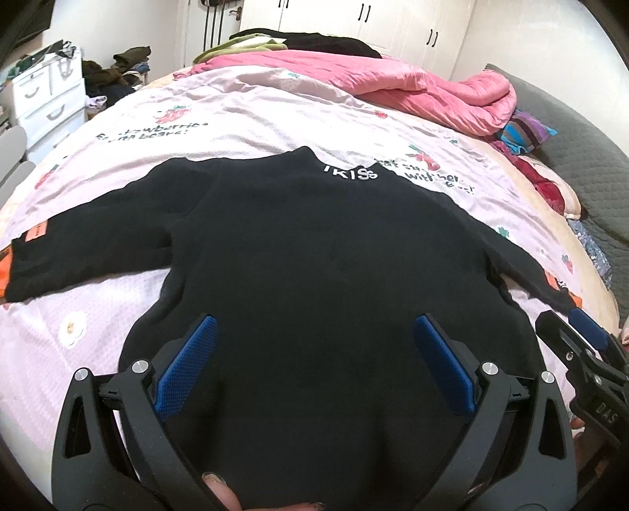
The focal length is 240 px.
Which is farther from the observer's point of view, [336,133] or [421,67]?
[421,67]

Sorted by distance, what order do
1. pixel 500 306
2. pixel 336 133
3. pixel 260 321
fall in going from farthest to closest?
pixel 336 133
pixel 500 306
pixel 260 321

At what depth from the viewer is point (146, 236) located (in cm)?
19.2

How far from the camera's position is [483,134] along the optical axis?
37.46 inches

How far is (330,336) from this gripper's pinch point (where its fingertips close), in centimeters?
5.0

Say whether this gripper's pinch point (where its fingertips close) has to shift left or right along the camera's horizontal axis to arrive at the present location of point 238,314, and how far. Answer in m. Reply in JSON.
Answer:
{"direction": "left", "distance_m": 0.055}

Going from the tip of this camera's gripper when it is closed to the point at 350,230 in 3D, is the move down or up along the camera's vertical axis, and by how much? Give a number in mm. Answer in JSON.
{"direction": "up", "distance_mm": 57}

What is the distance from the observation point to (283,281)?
203 millimetres

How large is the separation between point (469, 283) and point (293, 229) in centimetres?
22.3

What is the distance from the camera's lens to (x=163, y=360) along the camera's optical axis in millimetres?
70

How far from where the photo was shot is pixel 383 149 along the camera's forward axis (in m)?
0.458

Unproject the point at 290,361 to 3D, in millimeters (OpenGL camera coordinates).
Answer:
(-16, -75, -152)

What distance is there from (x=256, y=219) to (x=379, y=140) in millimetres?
386

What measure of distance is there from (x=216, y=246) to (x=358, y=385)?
165mm

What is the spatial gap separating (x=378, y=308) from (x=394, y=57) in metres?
2.809

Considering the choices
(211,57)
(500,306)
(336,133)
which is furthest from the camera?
(211,57)

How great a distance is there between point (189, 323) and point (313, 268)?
0.384 feet

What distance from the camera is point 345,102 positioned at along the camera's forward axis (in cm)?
65.0

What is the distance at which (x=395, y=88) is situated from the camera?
31.25 inches

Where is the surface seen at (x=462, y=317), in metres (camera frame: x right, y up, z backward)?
(0.152, -0.068, -0.209)

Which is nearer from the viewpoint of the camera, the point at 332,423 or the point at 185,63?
the point at 332,423

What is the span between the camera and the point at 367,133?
49.9cm

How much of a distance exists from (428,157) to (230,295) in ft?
1.734

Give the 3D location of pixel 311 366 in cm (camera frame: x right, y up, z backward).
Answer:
(-0.2, -8.0, -15.2)

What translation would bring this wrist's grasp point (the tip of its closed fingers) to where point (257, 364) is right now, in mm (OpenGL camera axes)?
(-37, -41, -14)

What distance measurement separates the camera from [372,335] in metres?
0.177
